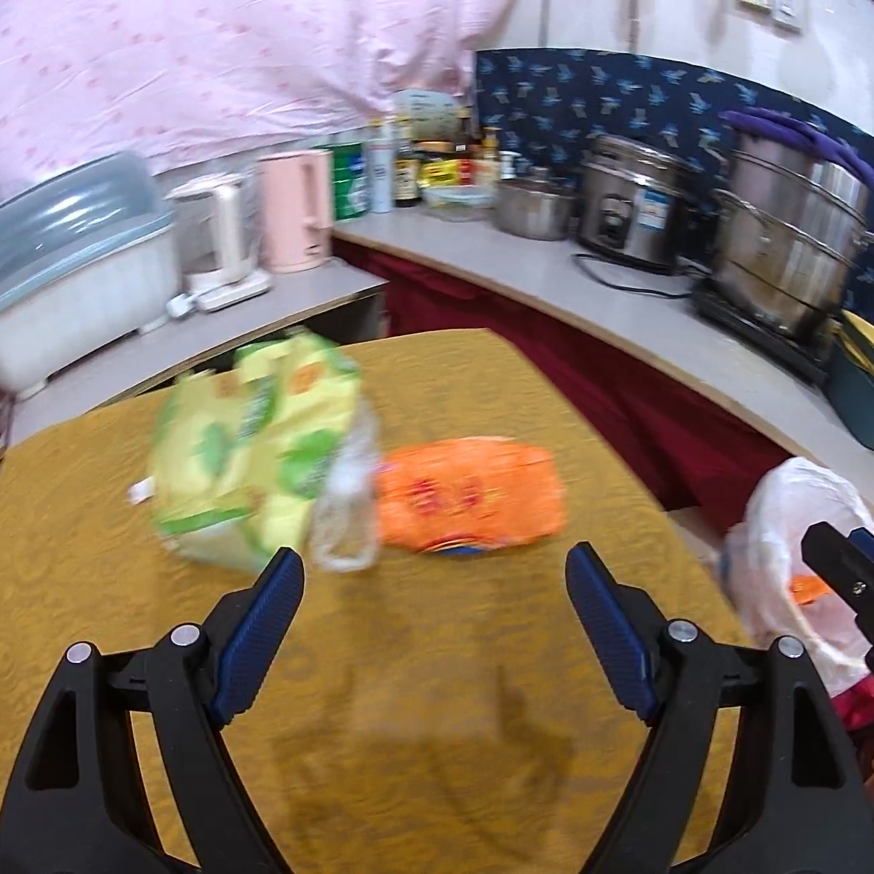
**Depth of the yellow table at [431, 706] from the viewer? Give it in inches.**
From the viewpoint of this photo, the yellow table at [431, 706] is 7.9 in away.

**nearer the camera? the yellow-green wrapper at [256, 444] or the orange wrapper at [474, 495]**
The nearer to the camera, of the yellow-green wrapper at [256, 444] and the orange wrapper at [474, 495], is the yellow-green wrapper.

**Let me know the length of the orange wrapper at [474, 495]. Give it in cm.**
A ruler laid along the orange wrapper at [474, 495] would read about 13.2 cm.

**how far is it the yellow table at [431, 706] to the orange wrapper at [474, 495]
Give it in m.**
From the yellow table at [431, 706] to the orange wrapper at [474, 495] it is 0.149 m.

